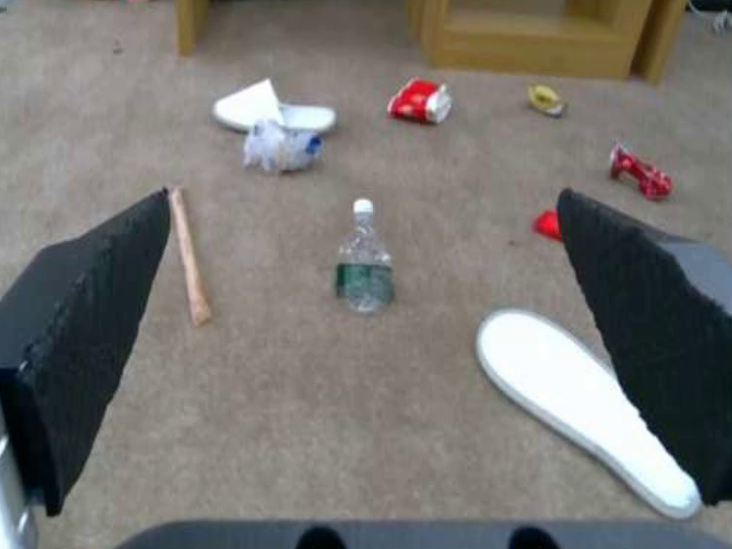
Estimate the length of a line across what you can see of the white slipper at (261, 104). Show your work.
Physical size ≈ 22.8 cm
Edge pixels: (215, 104), (320, 106)
Size in the image = √((320 − 215)² + (106 − 104)²) = 105 px
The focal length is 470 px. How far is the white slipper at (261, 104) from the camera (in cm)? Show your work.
Depth = focal length × physical size / size in the image = 470 × 22.8 / 105 = 102.1 cm
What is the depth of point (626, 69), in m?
1.347
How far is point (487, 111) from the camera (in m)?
1.162
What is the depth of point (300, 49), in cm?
134.1
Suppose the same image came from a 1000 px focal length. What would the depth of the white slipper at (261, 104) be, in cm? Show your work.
Depth = focal length × physical size / size in the image = 1000 × 22.8 / 105 = 217.1 cm
